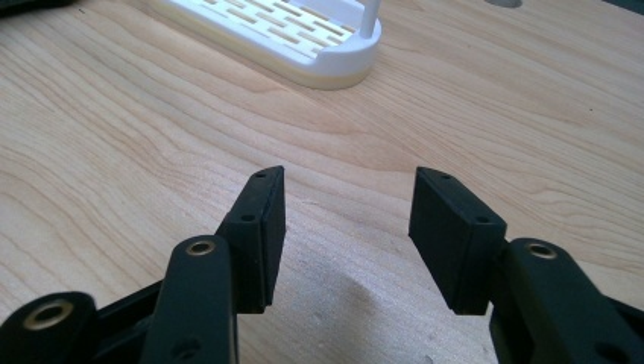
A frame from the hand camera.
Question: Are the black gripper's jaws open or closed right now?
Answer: Open

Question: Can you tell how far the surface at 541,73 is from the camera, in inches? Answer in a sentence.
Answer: The camera is 9.3 inches from the surface at 541,73.

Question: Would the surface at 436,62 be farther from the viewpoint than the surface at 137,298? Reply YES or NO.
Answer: YES

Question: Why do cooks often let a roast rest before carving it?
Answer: Resting lets the meat hold on to more of its juices when it is cut.

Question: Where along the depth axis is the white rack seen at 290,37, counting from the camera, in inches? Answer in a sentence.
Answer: It's 7.7 inches away.

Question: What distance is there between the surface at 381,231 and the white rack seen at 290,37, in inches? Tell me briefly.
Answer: Somewhere around 5.1 inches.

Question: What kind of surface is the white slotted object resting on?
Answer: It is resting on a light-coloured surface with a wood grain, like a tabletop.

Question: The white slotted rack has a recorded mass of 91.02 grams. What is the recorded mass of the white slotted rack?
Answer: The white slotted rack's recorded mass is 91.02 grams.

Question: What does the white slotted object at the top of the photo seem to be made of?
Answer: Probably plastic

